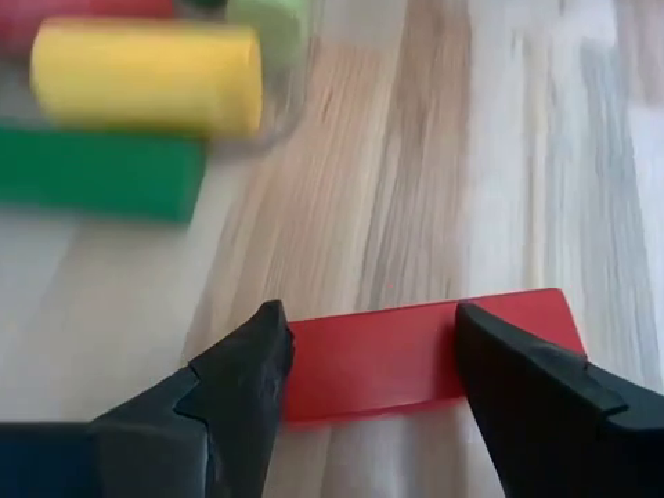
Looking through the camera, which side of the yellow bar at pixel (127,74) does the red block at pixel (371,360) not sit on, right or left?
left
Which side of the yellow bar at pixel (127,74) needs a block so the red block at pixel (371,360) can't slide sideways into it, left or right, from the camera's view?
right
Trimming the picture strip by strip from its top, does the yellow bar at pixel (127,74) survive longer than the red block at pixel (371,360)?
no
